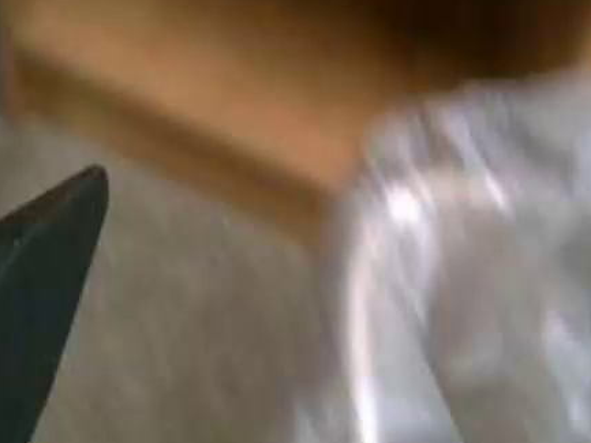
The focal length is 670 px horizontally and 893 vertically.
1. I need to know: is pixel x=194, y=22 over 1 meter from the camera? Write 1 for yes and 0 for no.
0
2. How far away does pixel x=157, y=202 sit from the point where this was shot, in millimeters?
531 millimeters
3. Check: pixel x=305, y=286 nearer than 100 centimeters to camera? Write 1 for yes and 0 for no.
1
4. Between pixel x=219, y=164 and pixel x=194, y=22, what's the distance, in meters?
0.100 meters
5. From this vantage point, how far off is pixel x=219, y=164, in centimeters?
52.0 centimeters
